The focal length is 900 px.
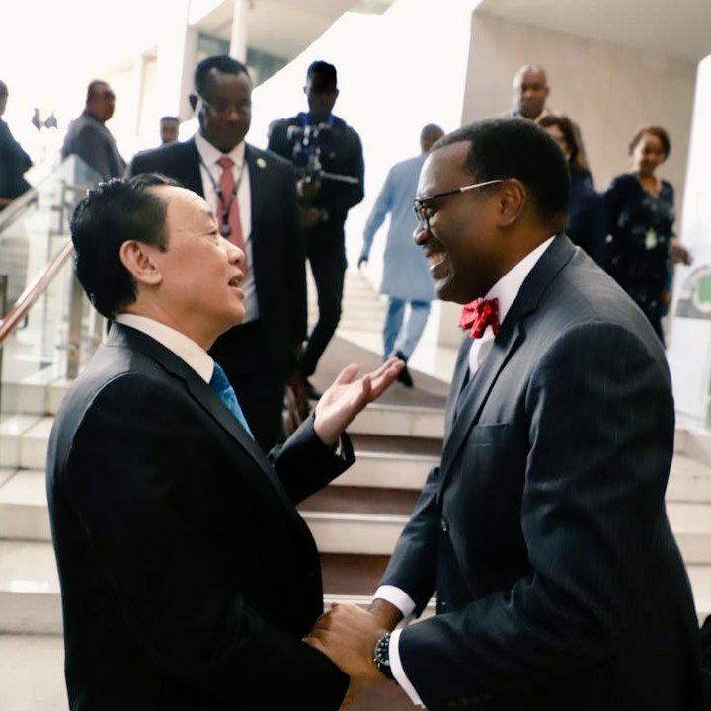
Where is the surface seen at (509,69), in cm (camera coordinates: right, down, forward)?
(154, -286, 896)

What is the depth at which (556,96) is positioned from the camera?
916 centimetres

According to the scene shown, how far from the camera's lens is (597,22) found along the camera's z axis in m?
8.80

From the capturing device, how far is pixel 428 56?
10211 mm

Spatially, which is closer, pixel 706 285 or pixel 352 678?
pixel 352 678

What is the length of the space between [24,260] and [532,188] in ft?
13.6

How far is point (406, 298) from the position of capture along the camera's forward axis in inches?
227

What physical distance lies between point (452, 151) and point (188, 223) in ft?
1.48

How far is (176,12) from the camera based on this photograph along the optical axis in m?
16.2

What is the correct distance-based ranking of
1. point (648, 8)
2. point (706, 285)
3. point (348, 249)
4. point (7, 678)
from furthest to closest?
point (348, 249), point (648, 8), point (706, 285), point (7, 678)

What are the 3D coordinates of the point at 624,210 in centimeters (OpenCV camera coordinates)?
(135, -73, 450)

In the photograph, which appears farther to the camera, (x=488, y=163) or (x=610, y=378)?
(x=488, y=163)

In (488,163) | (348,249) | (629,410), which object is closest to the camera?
(629,410)

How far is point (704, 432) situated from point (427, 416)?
1582 millimetres

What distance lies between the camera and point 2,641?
3.33 meters

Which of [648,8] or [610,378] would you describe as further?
[648,8]

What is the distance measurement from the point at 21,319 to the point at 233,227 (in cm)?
129

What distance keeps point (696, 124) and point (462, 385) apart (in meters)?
5.44

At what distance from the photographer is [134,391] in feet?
4.10

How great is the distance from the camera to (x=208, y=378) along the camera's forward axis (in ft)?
4.90

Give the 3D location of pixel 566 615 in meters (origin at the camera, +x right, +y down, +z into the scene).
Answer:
(0.28, 0.34, 1.18)

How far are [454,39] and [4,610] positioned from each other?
7.53 metres

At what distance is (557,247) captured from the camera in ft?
4.70
